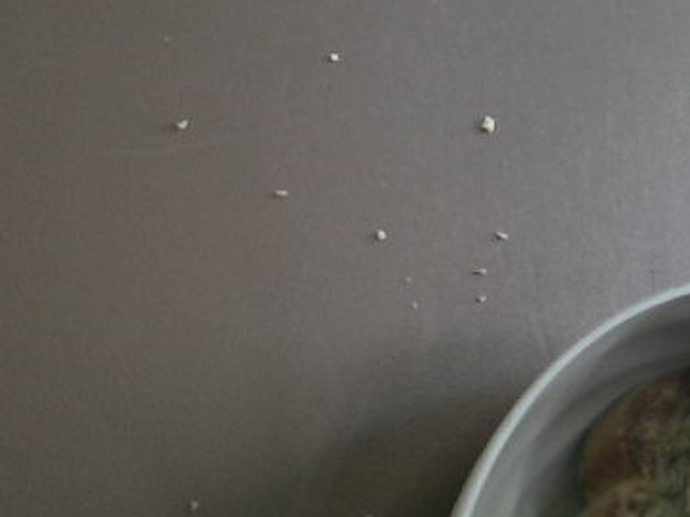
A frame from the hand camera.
- I'm trying to figure out if pixel (597, 149) or pixel (272, 459) is closer to the camera. Which? Reply in plain English.
- It looks like pixel (272, 459) is nearer.
- Estimate the camera's range to pixel (268, 253). I need it in centimetres. Reply in plain English.
- 18 cm from the camera.
- Depth to pixel (240, 170), please. I need it in centimetres. Reply in plain English.
- Somewhere near 19 cm.
